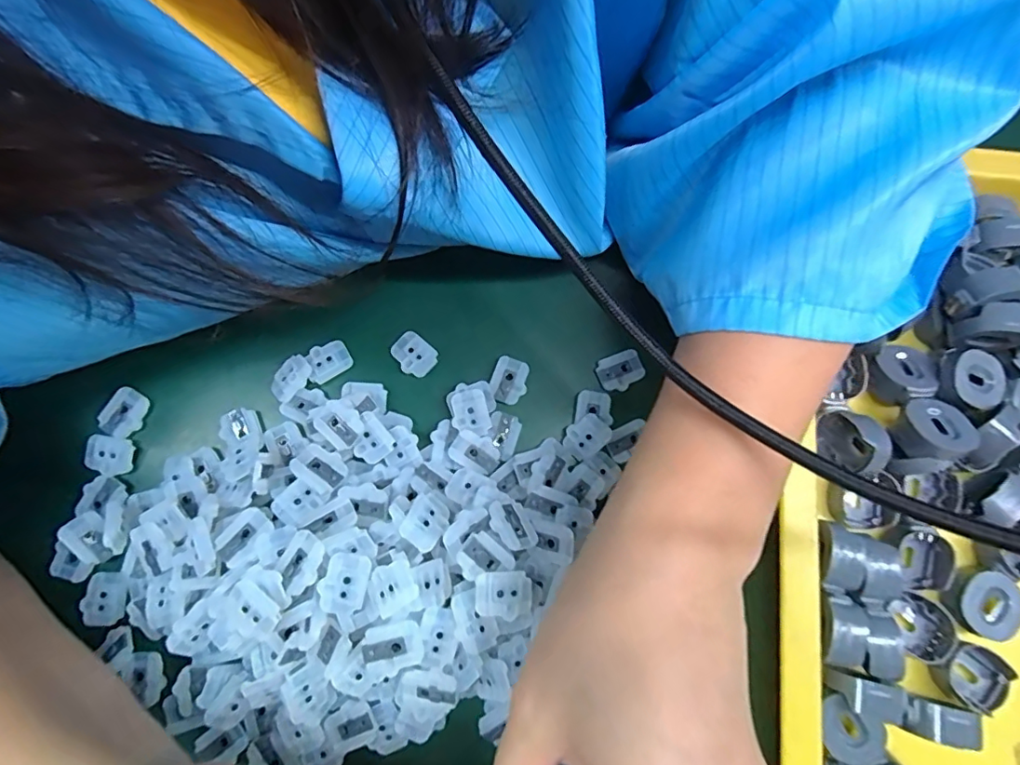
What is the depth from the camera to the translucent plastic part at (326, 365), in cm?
24.7
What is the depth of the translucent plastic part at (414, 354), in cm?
25.1
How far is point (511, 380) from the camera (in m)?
0.245
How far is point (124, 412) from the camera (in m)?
0.238
